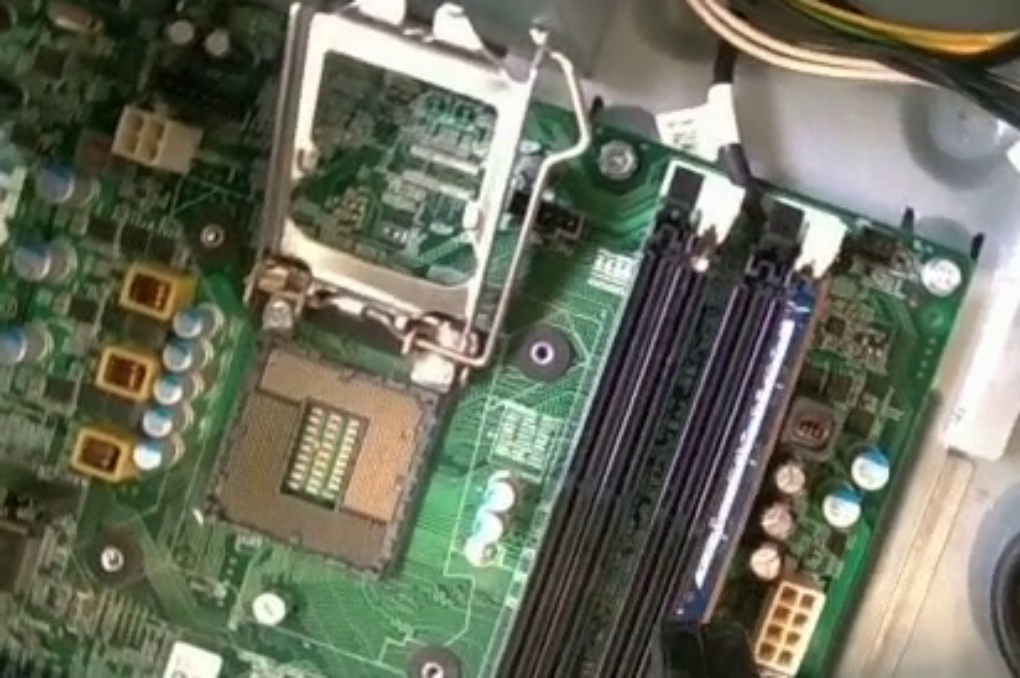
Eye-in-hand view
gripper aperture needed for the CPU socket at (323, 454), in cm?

4.2 centimeters.

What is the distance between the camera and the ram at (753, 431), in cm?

19.8 centimeters.

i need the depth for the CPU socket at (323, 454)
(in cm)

21.2 centimeters.

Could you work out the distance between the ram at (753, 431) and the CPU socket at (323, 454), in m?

0.093 meters.

